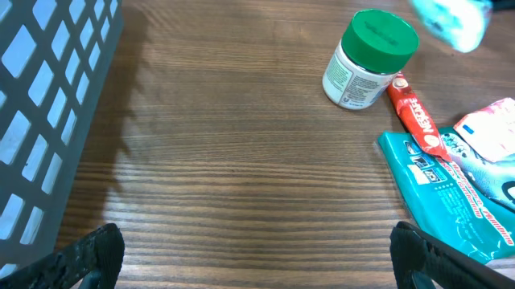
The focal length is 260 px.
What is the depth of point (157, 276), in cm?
19.2
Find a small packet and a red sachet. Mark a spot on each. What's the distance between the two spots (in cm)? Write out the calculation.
Small packet: pixel (485, 128), depth ≈ 27.0 cm
Red sachet: pixel (412, 112), depth ≈ 28.7 cm
Gap in the image plane ≈ 6.9 cm
Depth gap = 28.7 − 27.0 = 1.7 cm
Total distance = √(gap in the image plane² + depth gap²) = √(6.9² + 1.7²) = 7.1 cm
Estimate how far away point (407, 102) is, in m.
0.295
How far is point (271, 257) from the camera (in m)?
0.209
